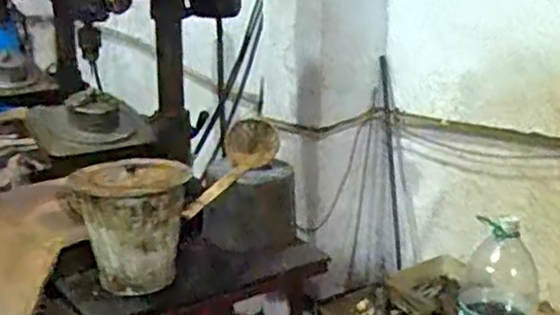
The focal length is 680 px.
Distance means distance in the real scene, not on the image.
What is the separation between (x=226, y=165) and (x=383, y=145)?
2.064ft

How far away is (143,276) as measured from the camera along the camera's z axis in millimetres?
1505

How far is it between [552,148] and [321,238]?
2.769 feet

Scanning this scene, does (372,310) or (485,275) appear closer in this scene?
(485,275)

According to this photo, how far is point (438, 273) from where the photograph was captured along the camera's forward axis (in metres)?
1.90

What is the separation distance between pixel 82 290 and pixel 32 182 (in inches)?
23.74

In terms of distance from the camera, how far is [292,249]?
1804 mm

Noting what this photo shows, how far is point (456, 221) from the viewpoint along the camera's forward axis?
6.944 feet

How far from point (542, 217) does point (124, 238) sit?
1.10 m

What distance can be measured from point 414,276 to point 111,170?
87.5cm

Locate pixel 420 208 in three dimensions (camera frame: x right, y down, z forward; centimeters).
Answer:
(45.7, 16.5, 219.7)

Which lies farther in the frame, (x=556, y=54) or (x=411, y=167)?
(x=411, y=167)

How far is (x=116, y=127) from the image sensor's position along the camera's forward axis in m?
1.71

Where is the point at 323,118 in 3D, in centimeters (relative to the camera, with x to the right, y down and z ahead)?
(14.1, -12.6, 221.2)

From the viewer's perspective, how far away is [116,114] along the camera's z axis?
1.69 metres

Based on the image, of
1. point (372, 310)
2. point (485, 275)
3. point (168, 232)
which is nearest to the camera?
point (168, 232)

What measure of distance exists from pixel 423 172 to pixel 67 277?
3.825 ft

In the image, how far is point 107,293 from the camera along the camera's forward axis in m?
1.51

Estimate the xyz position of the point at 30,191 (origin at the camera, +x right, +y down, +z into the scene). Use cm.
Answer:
(-70.1, 9.7, 192.3)

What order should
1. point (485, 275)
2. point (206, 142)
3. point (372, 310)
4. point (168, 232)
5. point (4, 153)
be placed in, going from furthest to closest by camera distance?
point (206, 142) → point (4, 153) → point (372, 310) → point (485, 275) → point (168, 232)

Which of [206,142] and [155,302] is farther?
[206,142]

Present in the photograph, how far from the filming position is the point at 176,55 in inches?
86.62

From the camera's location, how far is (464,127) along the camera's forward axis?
6.691ft
